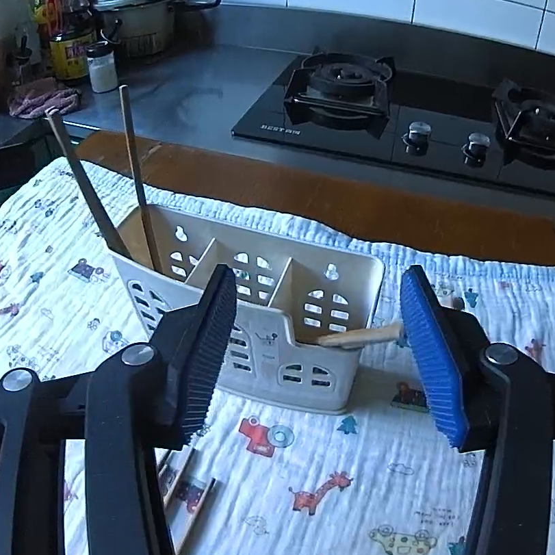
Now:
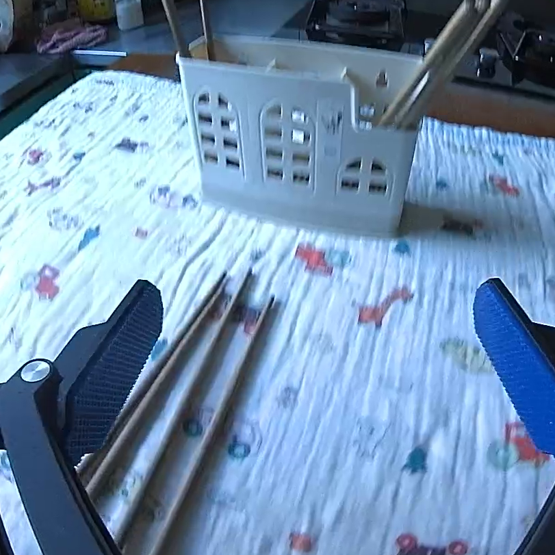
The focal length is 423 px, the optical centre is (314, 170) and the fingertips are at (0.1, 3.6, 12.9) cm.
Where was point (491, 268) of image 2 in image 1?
[438, 448]
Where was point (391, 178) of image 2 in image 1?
[334, 378]
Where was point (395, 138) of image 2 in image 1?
[336, 355]
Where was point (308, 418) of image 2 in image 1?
out of view
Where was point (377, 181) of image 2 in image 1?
[320, 379]
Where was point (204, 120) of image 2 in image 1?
[140, 302]
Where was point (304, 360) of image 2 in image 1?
[240, 541]
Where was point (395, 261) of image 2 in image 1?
[339, 442]
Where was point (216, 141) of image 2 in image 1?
[155, 320]
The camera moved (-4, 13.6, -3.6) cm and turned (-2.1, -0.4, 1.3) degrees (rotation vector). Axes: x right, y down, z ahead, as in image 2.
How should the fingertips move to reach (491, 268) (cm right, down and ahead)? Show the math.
Same point in image 1: (438, 448)
Lens distortion: too large to triangulate
Depth ~ 33.1 cm
Right of the camera ~ 15.1 cm
Down from the camera ~ 8.4 cm
From the fingertips = (right, down, depth) - fingertips = (15.1, 8.4, 33.1) - (0.1, 3.6, 12.9) = (15.0, 4.8, 20.2) cm
Between the fingers? no
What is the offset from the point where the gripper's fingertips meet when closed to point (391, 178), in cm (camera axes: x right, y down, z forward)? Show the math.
Same point in image 1: (334, 378)
Lens distortion: too large to triangulate
Depth ~ 32.5 cm
Right of the camera = (x - centre x) * depth / focal length = (391 - 314) * 32.5 / 423 = 5.9 cm
Down from the camera = (y - centre y) * depth / focal length = (178 - 170) * 32.5 / 423 = 0.6 cm
From the fingertips = (right, down, depth) - fingertips = (5.9, 0.6, 32.5) - (0.1, 3.6, 12.9) = (5.8, -3.0, 19.6) cm
Between the fingers? no
